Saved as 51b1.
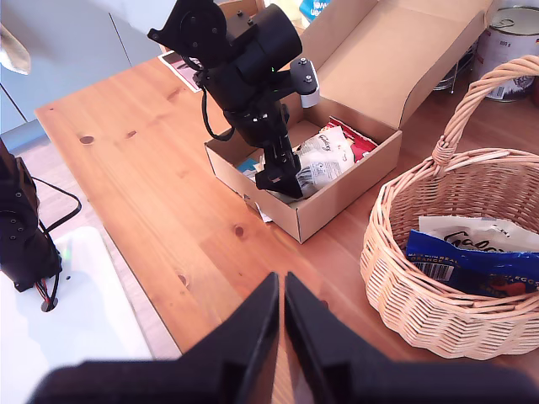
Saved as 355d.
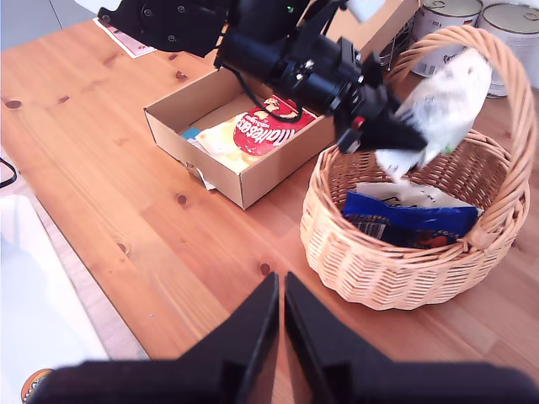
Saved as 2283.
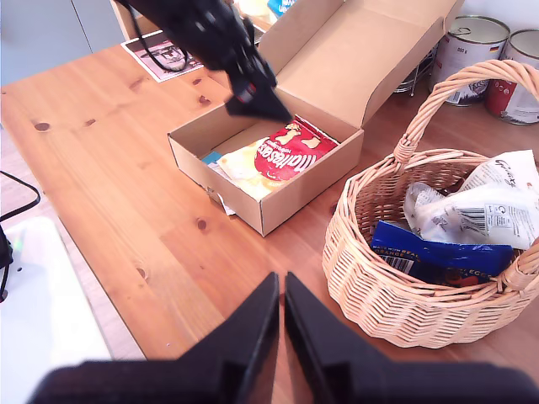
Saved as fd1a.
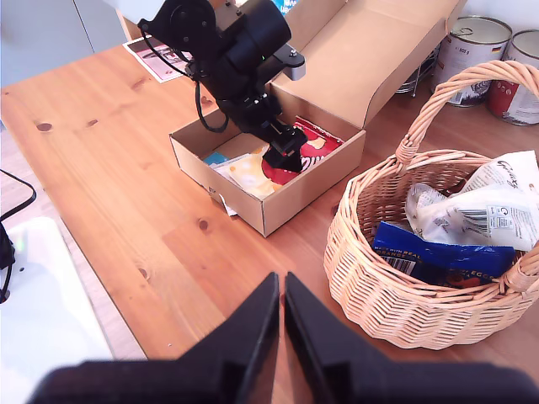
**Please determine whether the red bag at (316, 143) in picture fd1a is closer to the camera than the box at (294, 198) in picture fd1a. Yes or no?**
no

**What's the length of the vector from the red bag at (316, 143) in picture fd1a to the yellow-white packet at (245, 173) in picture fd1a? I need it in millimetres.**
about 122 mm

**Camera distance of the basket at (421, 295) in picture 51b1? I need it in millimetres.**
about 306 mm

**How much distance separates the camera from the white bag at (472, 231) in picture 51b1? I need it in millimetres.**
about 351 mm

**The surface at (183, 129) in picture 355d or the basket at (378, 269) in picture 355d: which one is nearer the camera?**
the basket at (378, 269) in picture 355d

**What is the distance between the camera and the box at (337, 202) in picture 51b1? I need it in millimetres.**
about 502 mm

